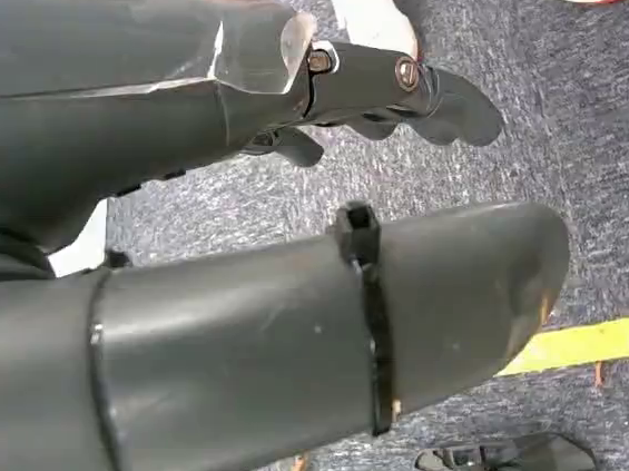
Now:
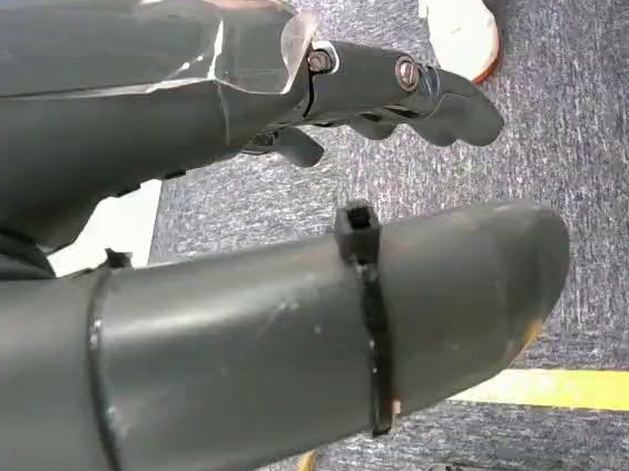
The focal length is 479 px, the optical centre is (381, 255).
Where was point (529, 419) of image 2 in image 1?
[503, 389]
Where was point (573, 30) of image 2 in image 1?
[483, 22]
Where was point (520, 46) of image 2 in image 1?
[437, 43]
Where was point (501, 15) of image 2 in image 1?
[415, 17]
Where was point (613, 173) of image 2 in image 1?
[541, 146]
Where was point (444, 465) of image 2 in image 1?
[431, 450]
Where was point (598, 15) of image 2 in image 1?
[502, 5]
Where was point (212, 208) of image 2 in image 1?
[162, 245]
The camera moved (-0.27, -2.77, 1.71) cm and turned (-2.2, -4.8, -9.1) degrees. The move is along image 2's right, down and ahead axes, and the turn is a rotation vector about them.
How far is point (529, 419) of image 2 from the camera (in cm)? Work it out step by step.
In image 1: (503, 389)
Lens distortion: small
Corrected for the turn = (503, 389) rotated by (2.2, 4.8, 9.1) degrees = (523, 393)
Disparity in y = 393 − 419 = -26 px
Pixels from centre = 393 − 255 = 138 px
Depth = (focal length × move down − pixels from centre × move ahead) / disparity = (479 × (-2.77) − 138 × 1.71) / (-26) = (-1326.83 − 235.98) / (-26) = -1562.81 / (-26) = 60.1 cm
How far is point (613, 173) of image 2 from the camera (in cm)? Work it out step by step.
In image 1: (541, 146)
Lens distortion: small
Corrected for the turn = (541, 146) rotated by (2.2, 4.8, 9.1) degrees = (606, 154)
Disparity in y = 154 − 173 = -19 px
Pixels from centre = 154 − 255 = -101 px
Depth = (focal length × move down − pixels from centre × move ahead) / disparity = (479 × (-2.77) − (-101) × 1.71) / (-19) = (-1326.83 − (-172.71)) / (-19) = -1154.12 / (-19) = 60.7 cm
